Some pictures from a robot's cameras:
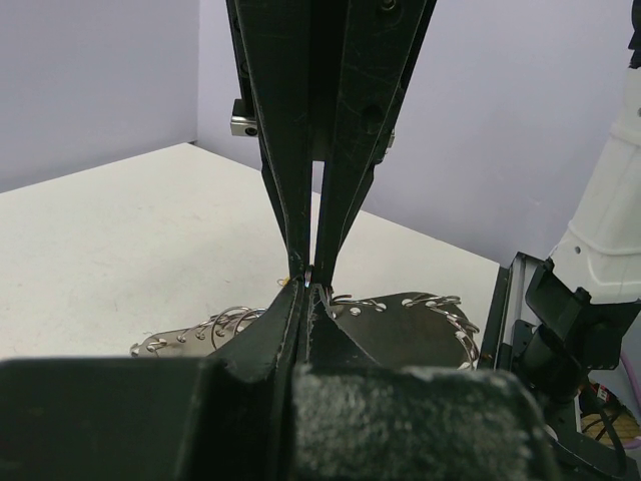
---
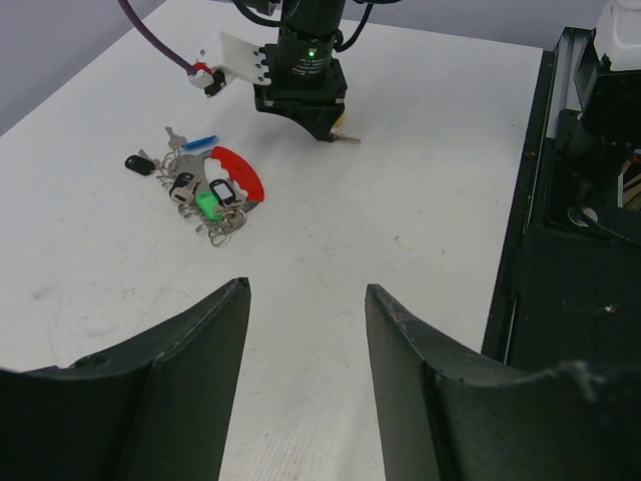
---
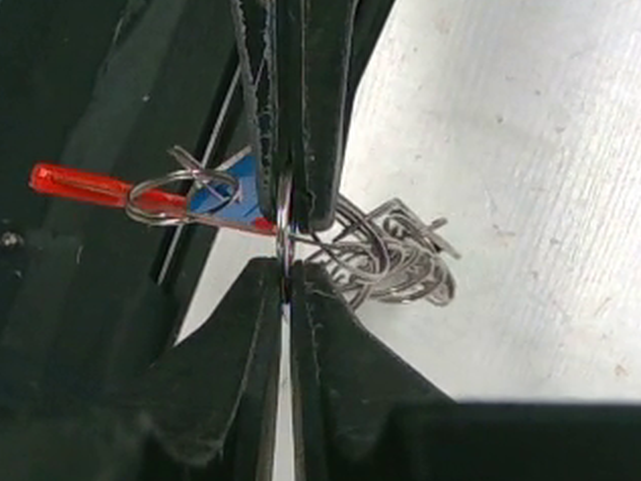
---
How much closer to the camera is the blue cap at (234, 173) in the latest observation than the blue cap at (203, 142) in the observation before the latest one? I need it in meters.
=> 0.367
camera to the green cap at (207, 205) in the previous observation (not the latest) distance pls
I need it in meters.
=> 0.461
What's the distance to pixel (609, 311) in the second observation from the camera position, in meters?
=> 0.363
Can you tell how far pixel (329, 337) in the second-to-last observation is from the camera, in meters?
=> 0.372
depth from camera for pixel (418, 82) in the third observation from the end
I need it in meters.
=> 0.661
